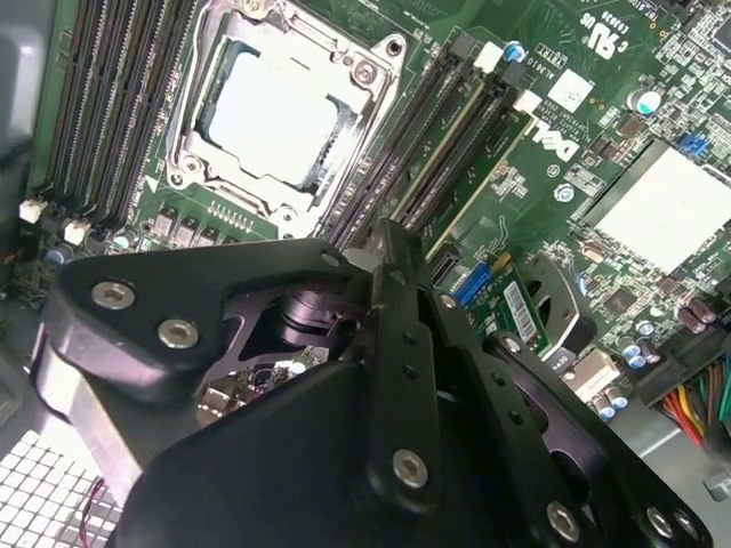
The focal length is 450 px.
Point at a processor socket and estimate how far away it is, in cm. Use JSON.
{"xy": [286, 102], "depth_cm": 17.6}
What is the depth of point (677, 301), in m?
0.217
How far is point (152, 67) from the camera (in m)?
0.178
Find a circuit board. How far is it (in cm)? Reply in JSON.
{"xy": [539, 162], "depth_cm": 18.8}
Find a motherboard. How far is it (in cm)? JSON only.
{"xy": [546, 137], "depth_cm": 18.3}
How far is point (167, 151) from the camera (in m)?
0.194
